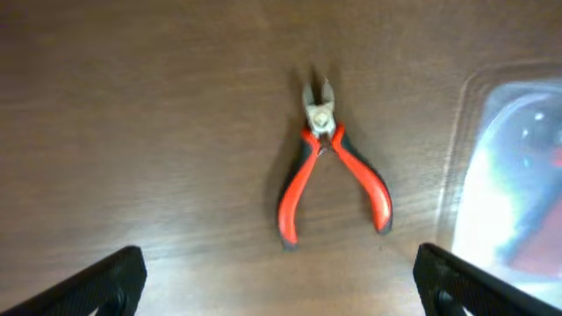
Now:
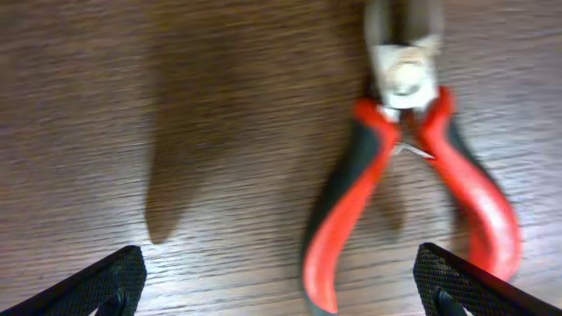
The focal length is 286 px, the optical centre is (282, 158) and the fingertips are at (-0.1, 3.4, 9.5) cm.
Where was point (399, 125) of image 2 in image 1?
[321, 140]
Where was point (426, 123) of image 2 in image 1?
[332, 139]
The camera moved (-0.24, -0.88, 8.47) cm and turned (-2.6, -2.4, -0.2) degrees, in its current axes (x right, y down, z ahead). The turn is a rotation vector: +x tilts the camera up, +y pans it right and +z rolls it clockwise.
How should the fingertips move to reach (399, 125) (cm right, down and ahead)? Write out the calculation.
In image 1: (321, 140)
Lens distortion: small
With the camera's turn undone = (321, 140) rotated by (2.6, 2.4, 0.2) degrees = (334, 127)
Shift in x = 334 - 399 = -65 px
Pixels from centre = 334 - 282 = 52 px
Depth = (focal length * move right - pixels from centre * move ahead) / shift = (286 * (-0.24) - 52 * 8.47) / (-65) = (-68.64 - 440.44) / (-65) = -509.08 / (-65) = 7.8 cm
Right of the camera = (x - centre x) * depth / focal length = (399 - 282) * 7.8 / 286 = 3.2 cm
Down from the camera = (y - centre y) * depth / focal length = (125 - 158) * 7.8 / 286 = -0.9 cm
Offset = (right, down, depth) - fingertips = (3.2, -0.9, 7.8) - (-0.1, 3.4, 9.5) = (3.3, -4.3, -1.7) cm
Is that point where the fingertips would close? no
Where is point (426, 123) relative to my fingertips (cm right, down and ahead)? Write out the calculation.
In image 1: (332, 139)
Lens distortion: small
With the camera's turn undone = (332, 139) rotated by (2.6, 2.4, 0.2) degrees = (345, 126)
Shift in x = 345 - 426 = -81 px
Pixels from centre = 345 - 282 = 63 px
Depth = (focal length * move right - pixels from centre * move ahead) / shift = (286 * (-0.24) - 63 * 8.47) / (-81) = (-68.64 - 533.61) / (-81) = -602.25 / (-81) = 7.4 cm
Right of the camera = (x - centre x) * depth / focal length = (426 - 282) * 7.4 / 286 = 3.7 cm
Down from the camera = (y - centre y) * depth / focal length = (123 - 158) * 7.4 / 286 = -0.9 cm
Offset = (right, down, depth) - fingertips = (3.7, -0.9, 7.4) - (-0.1, 3.4, 9.5) = (3.8, -4.3, -2.1) cm
Is that point where the fingertips would close? no
